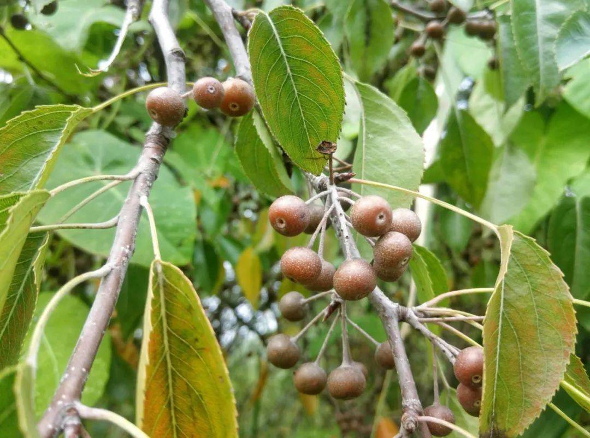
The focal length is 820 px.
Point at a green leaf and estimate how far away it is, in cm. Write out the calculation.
Position in the image: (296, 83)
Edges: (277, 8), (318, 172)
Apparent span = √((318 − 277)² + (172 − 8)²) = 169 px
Real span ≈ 5.6 cm
Distance = focal length × real span / apparent span = 820 × 5.6 / 169 = 27.2 cm
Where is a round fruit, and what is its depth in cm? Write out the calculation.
Position in the image: (371, 215)
Edges: (362, 197), (381, 235)
Apparent span = √((381 − 362)² + (235 − 197)²) = 42 px
Real span ≈ 1.3 cm
Distance = focal length × real span / apparent span = 820 × 1.3 / 42 = 25.4 cm
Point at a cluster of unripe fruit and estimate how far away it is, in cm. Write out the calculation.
Position in the image: (204, 96)
Edges: (146, 106), (253, 93)
Apparent span = √((253 − 146)² + (106 − 93)²) = 108 px
Real span ≈ 3.8 cm
Distance = focal length × real span / apparent span = 820 × 3.8 / 108 = 28.9 cm
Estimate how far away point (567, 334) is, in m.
0.240
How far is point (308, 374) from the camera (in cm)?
29.3
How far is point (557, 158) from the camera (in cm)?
42.1
